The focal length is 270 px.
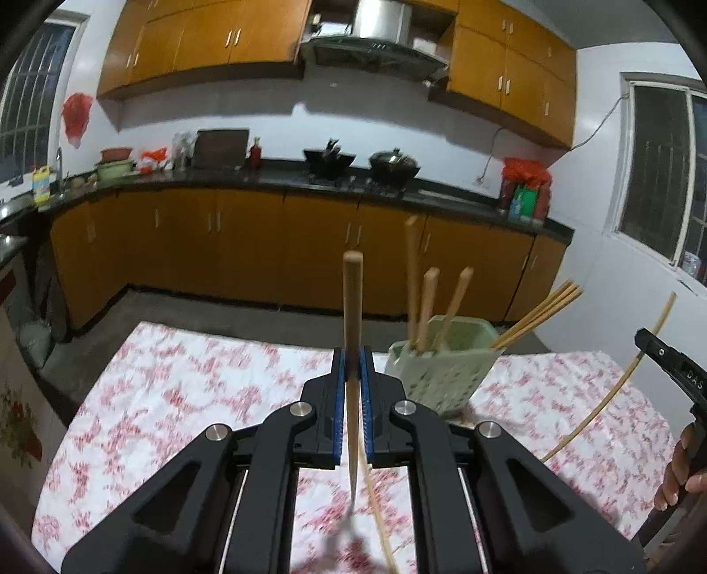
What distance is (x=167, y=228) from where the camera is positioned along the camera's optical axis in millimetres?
1303

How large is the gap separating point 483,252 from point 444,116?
3.432 ft

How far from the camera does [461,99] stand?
1350mm

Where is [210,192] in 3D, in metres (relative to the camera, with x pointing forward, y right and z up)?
(1.244, -0.756, 0.498)

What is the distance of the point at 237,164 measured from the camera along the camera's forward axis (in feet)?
5.364

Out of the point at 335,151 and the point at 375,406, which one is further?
the point at 335,151

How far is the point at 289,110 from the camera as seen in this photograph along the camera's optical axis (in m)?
1.557

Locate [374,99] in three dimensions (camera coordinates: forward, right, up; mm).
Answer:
(1563, 150, 1295)

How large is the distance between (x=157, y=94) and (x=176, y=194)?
1.165 meters

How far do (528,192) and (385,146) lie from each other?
1141mm

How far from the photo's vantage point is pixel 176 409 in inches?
11.09

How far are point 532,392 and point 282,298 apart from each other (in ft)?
4.580

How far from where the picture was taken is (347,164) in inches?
57.98

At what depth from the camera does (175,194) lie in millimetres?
1222

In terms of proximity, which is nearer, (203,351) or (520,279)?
(203,351)

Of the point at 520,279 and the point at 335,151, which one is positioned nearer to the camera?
the point at 335,151

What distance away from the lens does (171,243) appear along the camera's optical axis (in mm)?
1346
